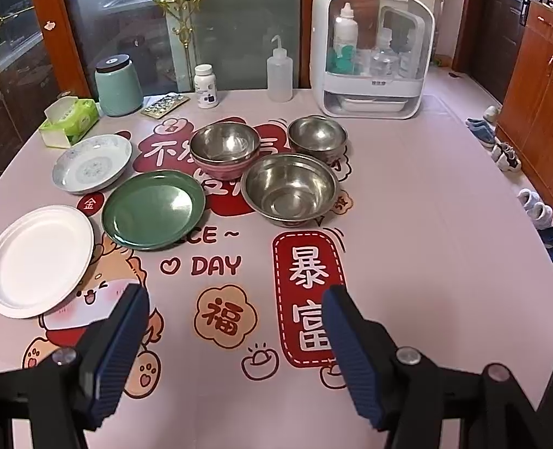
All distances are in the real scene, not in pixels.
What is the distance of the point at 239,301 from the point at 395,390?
36.7 centimetres

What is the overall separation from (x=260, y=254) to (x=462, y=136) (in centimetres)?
58.6

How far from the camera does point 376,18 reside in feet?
1.915

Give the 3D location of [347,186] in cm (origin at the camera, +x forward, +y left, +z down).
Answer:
(57.6, -12.5, -6.6)

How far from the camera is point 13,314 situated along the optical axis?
37.4 cm

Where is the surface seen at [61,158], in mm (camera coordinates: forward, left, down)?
(578, 443, -134)

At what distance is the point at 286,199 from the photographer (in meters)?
0.548

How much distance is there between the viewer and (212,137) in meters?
0.573

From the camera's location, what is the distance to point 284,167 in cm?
54.8

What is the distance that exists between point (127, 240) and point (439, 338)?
47.7cm

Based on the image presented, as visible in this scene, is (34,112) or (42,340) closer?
(42,340)

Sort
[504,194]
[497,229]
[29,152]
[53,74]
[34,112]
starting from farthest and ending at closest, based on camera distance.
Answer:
[34,112]
[53,74]
[29,152]
[504,194]
[497,229]

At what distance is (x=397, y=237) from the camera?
0.504m

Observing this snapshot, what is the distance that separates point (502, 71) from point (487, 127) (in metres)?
0.864

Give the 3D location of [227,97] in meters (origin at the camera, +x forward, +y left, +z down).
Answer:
(0.780, 0.118, -0.317)

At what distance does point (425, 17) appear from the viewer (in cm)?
54.6

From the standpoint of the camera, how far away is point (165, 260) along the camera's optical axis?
465mm

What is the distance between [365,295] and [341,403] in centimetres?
15.2

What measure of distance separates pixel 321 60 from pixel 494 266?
0.515 m

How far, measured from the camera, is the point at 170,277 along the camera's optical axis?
448 mm

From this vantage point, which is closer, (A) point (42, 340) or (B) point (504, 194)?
(A) point (42, 340)

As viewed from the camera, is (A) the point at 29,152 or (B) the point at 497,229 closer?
(B) the point at 497,229

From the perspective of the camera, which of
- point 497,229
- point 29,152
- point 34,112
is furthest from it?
point 34,112
